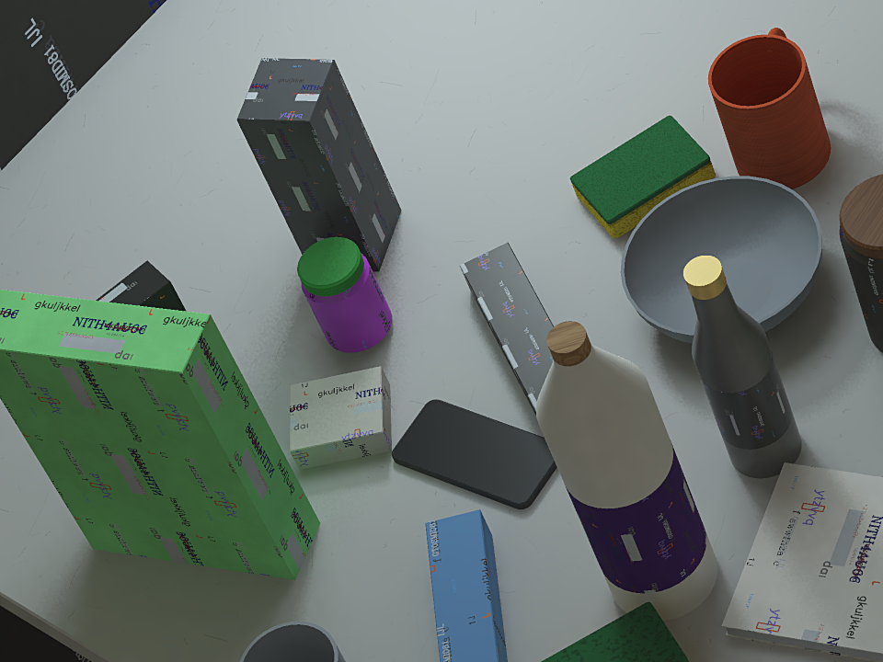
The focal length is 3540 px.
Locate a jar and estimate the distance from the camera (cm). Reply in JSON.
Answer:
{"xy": [344, 294], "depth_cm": 300.8}

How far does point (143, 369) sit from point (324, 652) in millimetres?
277

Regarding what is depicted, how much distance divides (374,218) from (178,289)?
201mm

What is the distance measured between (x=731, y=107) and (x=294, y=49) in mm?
526

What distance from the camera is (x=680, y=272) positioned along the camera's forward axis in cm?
301.1

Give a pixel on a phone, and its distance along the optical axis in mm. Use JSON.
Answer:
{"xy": [476, 454], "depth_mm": 2948}

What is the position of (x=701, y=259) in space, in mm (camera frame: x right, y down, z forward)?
(199, -55, 2714)

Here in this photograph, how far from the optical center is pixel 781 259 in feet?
9.810

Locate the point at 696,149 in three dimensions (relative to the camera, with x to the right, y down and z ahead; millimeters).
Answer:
(221, -158, 3068)

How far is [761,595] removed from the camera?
9.088ft

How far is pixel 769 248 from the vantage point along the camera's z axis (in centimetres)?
300.1

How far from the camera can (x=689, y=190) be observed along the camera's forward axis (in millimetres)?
3009

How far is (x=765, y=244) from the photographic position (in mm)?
3004

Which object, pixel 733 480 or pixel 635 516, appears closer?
pixel 635 516

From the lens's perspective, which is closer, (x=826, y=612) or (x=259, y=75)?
(x=826, y=612)

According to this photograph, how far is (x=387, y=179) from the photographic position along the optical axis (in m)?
3.125

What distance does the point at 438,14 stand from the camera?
3303mm

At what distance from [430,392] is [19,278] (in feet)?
1.479
